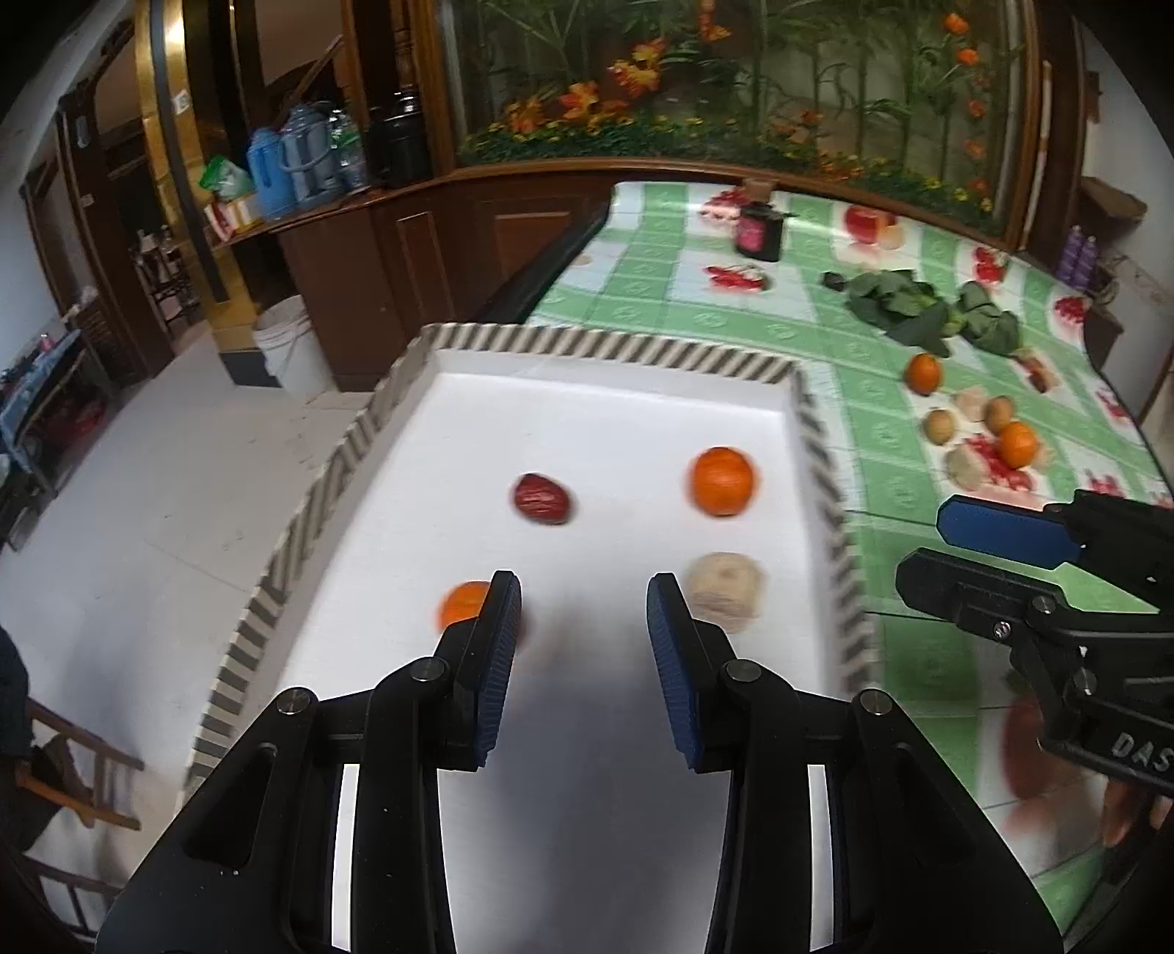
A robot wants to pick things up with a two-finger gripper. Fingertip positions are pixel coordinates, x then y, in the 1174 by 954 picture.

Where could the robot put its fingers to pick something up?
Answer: [[666, 502], [768, 484]]

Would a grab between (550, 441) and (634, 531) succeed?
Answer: No

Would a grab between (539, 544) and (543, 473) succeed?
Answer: Yes

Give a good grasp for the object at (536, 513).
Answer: [[487, 507], [597, 505]]

